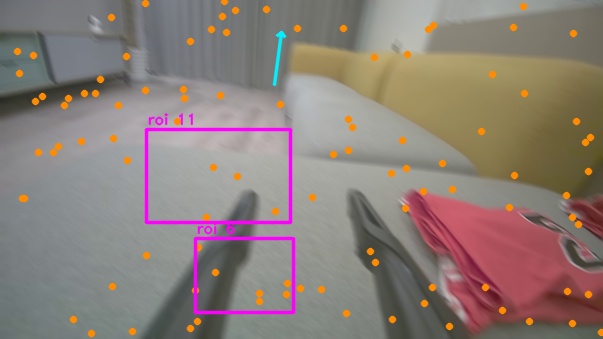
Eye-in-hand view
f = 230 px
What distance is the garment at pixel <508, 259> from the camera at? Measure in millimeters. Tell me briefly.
I'd say 215 mm.

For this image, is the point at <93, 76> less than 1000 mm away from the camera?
No.

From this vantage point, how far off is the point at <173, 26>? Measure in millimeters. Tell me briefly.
Somewhere near 3079 mm.

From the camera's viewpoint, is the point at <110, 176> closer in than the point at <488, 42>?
Yes.

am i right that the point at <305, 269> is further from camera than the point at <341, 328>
Yes.

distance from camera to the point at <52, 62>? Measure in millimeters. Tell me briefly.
That's 1496 mm.

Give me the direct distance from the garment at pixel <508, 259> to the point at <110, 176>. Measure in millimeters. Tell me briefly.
Straight line: 481 mm.

